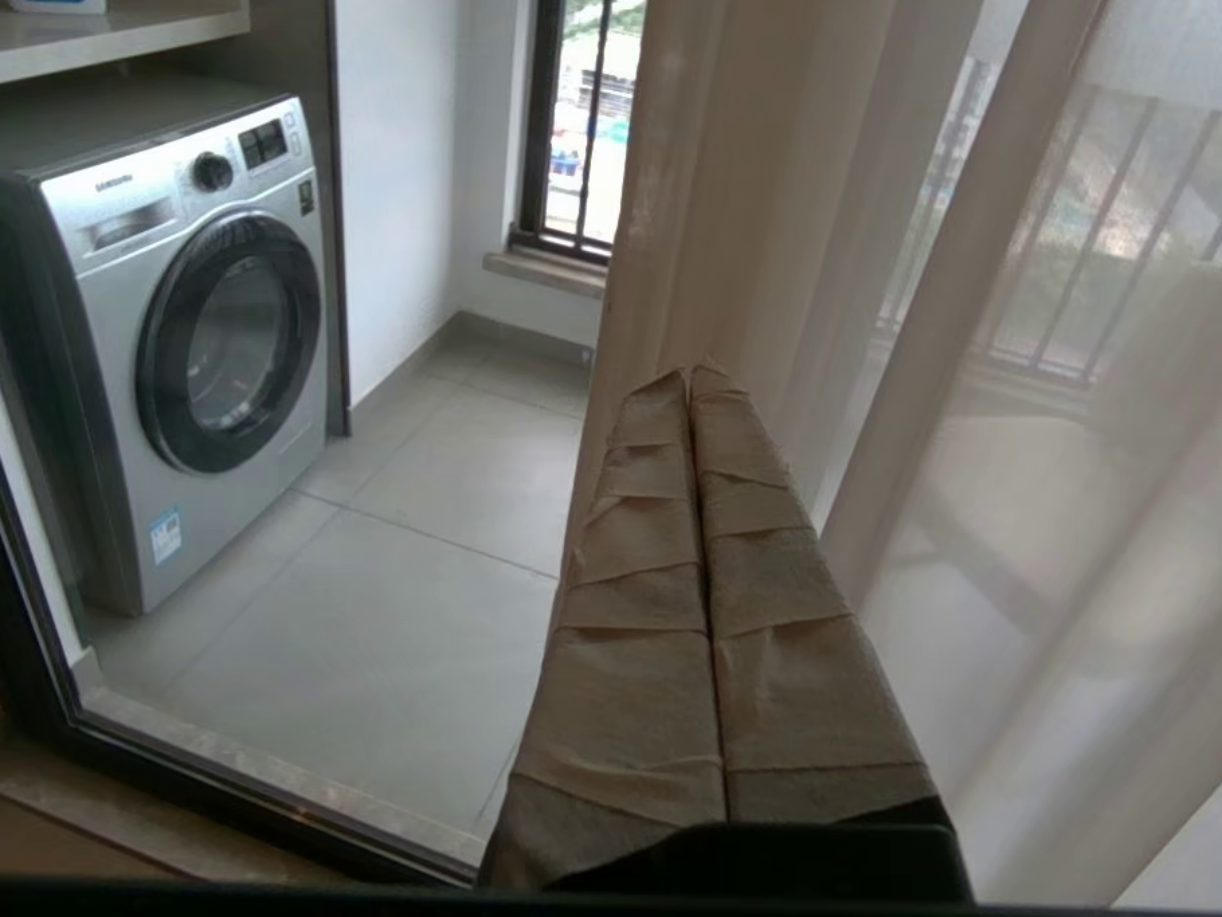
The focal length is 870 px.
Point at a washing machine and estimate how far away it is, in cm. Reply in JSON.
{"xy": [136, 180], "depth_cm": 122.6}
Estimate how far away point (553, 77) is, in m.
2.145
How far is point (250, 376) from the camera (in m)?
1.581
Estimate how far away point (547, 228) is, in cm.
236.5
